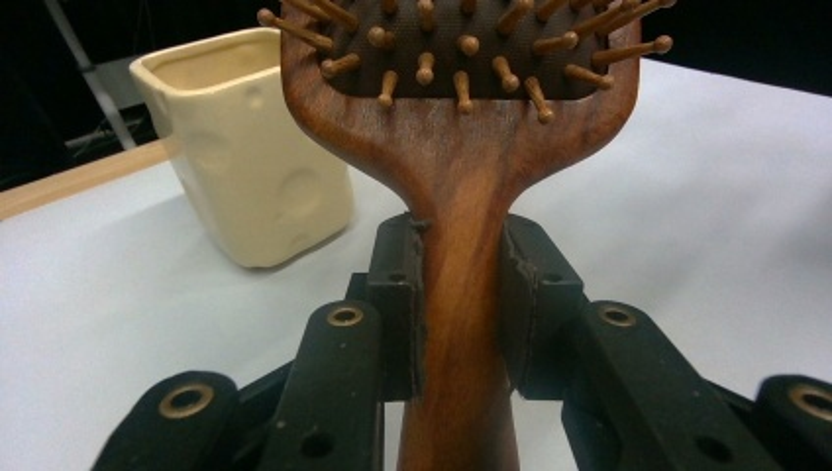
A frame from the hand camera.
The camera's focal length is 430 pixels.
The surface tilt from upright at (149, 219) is 90 degrees.
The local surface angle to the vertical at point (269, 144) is 1 degree.
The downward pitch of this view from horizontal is 41 degrees.
